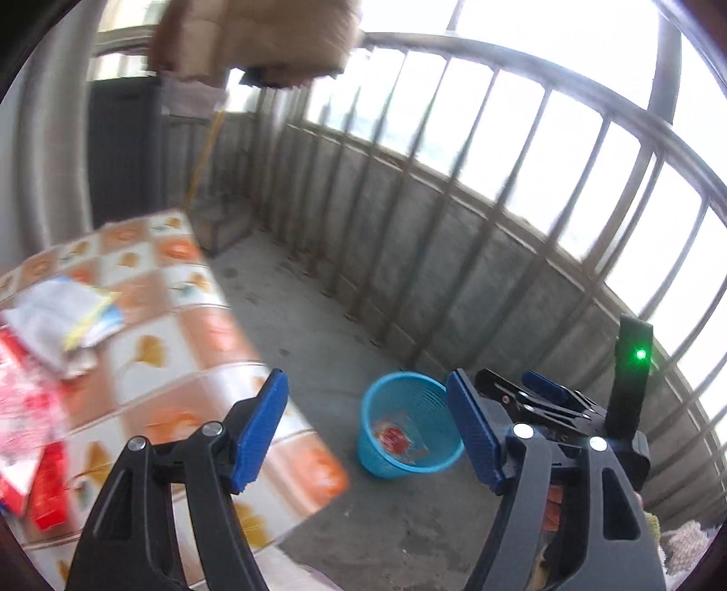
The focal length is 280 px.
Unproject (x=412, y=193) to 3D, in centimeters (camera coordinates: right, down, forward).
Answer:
(13.8, -31.7, 73.3)

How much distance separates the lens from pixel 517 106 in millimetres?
436

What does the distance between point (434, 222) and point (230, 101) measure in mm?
1213

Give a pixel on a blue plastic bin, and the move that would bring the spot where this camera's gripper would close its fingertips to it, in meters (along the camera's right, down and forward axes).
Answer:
(402,425), offset (0.103, 0.275, 0.545)

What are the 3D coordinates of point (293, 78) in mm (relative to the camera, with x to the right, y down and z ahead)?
(-202, -665, 593)

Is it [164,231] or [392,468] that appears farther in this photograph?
[392,468]

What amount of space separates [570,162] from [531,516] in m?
0.656

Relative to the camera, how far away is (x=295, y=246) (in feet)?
3.987

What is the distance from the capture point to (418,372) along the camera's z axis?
934mm

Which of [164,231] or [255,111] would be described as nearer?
[164,231]

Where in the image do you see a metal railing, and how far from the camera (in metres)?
(513, 178), 0.515 metres

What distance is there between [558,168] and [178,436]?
2.457ft

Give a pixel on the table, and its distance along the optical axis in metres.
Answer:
[182, 318], 0.261 metres

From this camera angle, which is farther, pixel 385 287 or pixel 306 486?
pixel 385 287

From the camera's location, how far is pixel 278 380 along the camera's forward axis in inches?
4.09

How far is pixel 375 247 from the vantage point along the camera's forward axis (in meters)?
0.888

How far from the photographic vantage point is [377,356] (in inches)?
36.44

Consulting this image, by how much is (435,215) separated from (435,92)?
1.133ft

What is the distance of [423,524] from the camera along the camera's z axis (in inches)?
20.80

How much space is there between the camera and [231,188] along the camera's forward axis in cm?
137.3

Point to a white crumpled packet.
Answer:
(64, 318)
